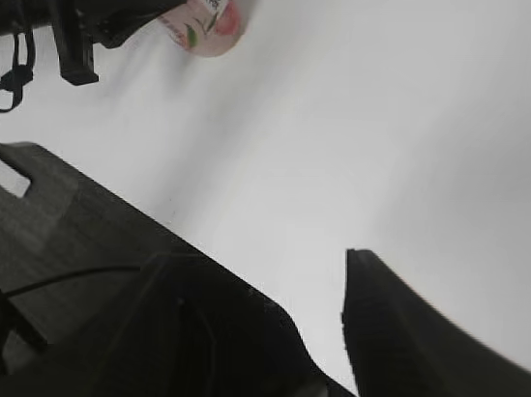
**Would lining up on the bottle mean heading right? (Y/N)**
N

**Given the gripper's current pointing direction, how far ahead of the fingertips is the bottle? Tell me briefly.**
12.2 in from the fingertips.

